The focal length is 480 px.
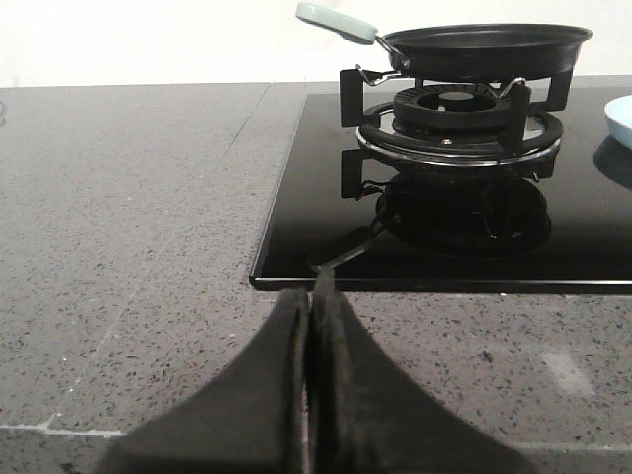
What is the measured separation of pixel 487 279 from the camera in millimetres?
246

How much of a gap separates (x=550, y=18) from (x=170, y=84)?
1.756 feet

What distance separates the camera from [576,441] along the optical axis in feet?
0.542

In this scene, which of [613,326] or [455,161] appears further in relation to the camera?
[455,161]

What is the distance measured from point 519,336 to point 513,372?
0.023m

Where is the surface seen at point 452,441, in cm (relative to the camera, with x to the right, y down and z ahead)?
(1.7, 2.8, 6.0)

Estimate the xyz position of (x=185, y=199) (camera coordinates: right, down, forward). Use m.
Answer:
(-0.096, -0.011, 0.352)

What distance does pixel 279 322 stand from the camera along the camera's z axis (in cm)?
10.2

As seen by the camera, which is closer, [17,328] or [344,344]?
[344,344]

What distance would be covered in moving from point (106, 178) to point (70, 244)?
10.8cm

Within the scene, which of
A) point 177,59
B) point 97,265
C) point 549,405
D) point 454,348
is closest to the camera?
point 549,405

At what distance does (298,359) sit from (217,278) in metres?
0.176

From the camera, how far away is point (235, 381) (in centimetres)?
7.5

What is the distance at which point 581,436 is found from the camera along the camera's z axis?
16.7 centimetres

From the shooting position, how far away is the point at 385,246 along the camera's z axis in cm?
27.8

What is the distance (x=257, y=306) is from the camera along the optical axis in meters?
0.237

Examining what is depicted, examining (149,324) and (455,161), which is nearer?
(149,324)

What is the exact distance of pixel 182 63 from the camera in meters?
0.700

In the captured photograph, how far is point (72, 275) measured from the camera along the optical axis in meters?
0.268

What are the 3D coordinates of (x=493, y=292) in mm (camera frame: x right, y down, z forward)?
(87, 38, 240)

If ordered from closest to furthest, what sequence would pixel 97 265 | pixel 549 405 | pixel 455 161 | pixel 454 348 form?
pixel 549 405 → pixel 454 348 → pixel 97 265 → pixel 455 161

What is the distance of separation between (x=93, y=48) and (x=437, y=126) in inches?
21.17

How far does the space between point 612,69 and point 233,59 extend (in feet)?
1.742
